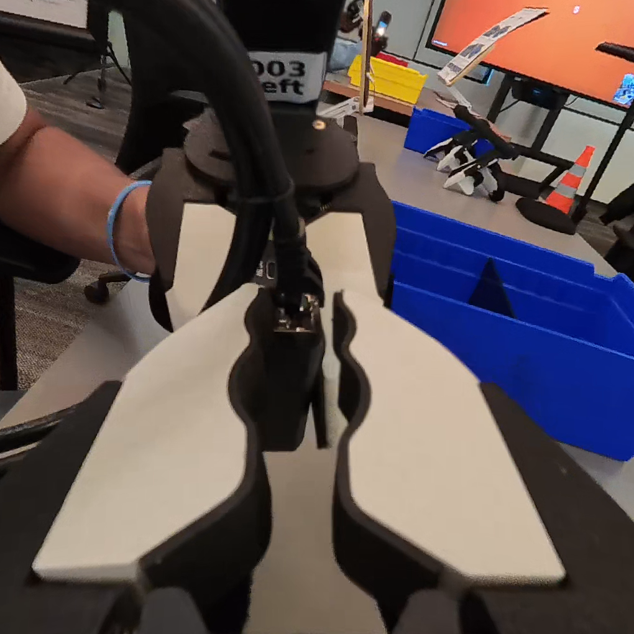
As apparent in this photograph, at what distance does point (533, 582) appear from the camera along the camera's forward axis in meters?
0.062

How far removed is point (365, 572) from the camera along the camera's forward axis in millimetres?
72

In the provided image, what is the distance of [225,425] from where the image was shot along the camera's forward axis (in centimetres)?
8.3

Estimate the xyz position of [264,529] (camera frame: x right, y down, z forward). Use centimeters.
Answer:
(-0.9, 3.5, 7.8)

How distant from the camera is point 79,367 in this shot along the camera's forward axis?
35.6 centimetres

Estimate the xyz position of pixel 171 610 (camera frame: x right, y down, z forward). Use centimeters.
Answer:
(-1.7, 3.4, 5.6)

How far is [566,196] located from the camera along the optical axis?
9.943 ft

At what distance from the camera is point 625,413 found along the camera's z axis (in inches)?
16.16

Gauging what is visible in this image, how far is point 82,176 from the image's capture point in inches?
16.29

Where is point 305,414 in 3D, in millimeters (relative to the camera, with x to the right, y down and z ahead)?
(-4, 32, 155)

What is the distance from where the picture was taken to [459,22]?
3486mm

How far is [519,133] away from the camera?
4.805 meters
